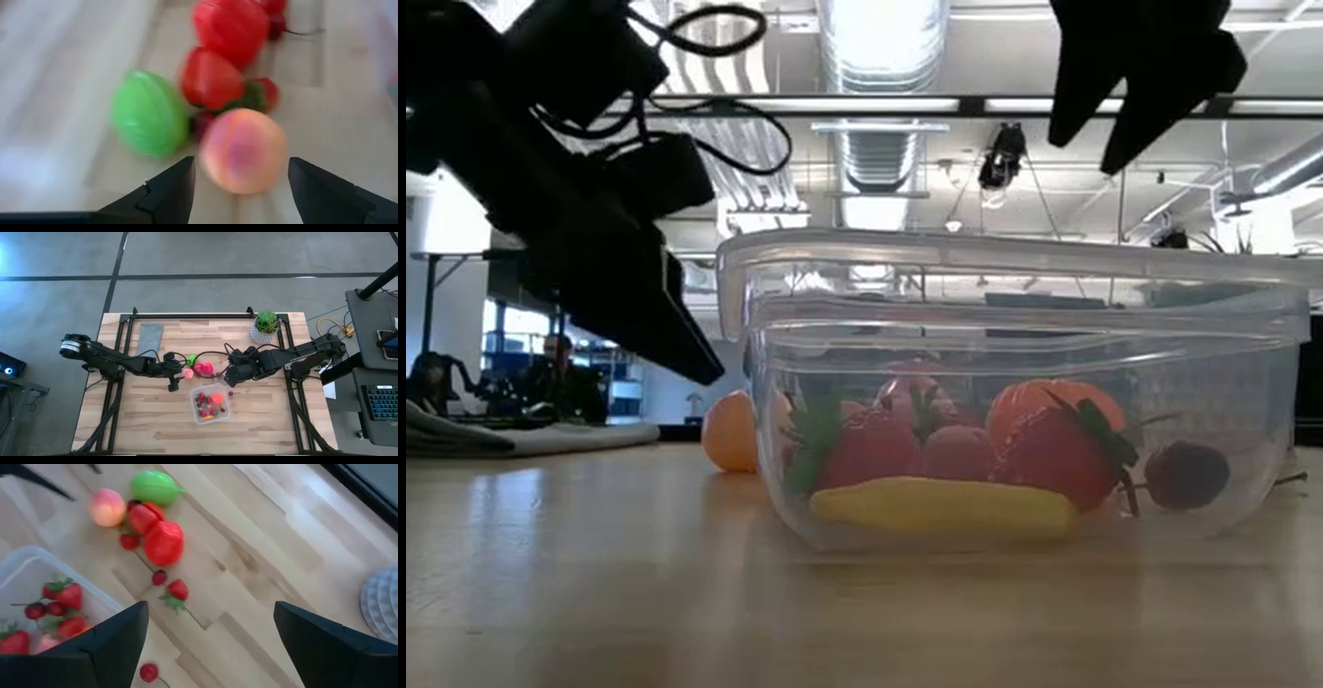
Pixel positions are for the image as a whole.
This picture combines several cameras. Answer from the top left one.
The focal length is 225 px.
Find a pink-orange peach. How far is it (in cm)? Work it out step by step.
Pixel: (243, 158)
Edges: (222, 188), (263, 114)
Apparent size = sqrt((263 - 222)^2 + (188 - 114)^2) = 85 px
Physical size ≈ 5.2 cm
Distance = focal length * physical size / apparent size = 225 * 5.2 / 85 = 13.8 cm
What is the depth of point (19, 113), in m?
0.211
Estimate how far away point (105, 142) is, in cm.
18.8
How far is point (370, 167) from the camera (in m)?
0.157
